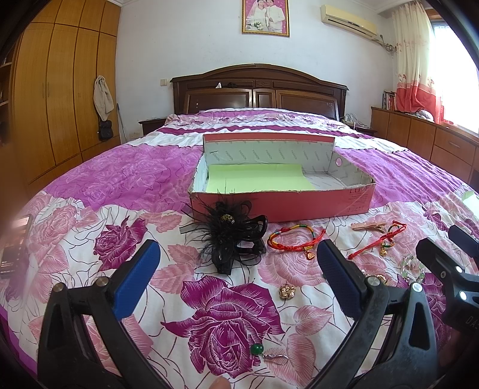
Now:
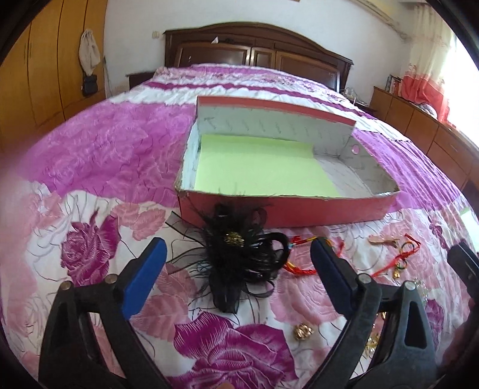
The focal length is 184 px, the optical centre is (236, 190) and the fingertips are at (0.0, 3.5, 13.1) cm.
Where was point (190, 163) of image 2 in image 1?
[200, 184]
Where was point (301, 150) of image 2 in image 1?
[292, 171]
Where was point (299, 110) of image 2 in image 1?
[285, 137]
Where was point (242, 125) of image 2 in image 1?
[239, 155]
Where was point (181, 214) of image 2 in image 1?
[193, 215]
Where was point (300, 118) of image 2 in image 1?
[286, 143]
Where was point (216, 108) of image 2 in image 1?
[218, 143]
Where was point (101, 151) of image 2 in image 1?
[128, 180]
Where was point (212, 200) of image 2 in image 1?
[213, 198]
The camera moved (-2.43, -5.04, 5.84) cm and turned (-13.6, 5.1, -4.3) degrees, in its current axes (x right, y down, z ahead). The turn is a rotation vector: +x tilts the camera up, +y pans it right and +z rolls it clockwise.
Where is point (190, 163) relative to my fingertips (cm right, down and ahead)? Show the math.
Match in image 1: (200, 184)
Lens distortion: small
Corrected for the turn = (200, 184) rotated by (13.6, -5.1, 4.3) degrees = (183, 135)
Parallax in y = 135 - 163 = -28 px
Pixels from centre = 135 - 190 = -55 px
Depth = (focal length * move down - pixels from centre * move ahead) / parallax = (184 * (-5.04) - (-55) * 5.84) / (-28) = (-927.36 - (-321.2)) / (-28) = -606.16 / (-28) = 21.6 cm
Right of the camera ≈ -5.5 cm
Down from the camera ≈ -3.3 cm
From the fingertips = (right, down, depth) - fingertips = (-5.5, -3.3, 21.6) - (0.0, 3.5, 13.1) = (-5.5, -6.8, 8.5) cm
Between the fingers? no
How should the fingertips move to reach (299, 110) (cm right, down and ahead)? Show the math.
Match in image 1: (285, 137)
Lens distortion: too large to triangulate
Depth ≈ 25.2 cm
Right of the camera ≈ 9.7 cm
Down from the camera ≈ -12.4 cm
From the fingertips = (right, down, depth) - fingertips = (9.7, -12.4, 25.2) - (0.0, 3.5, 13.1) = (9.7, -15.9, 12.1) cm
Between the fingers? no
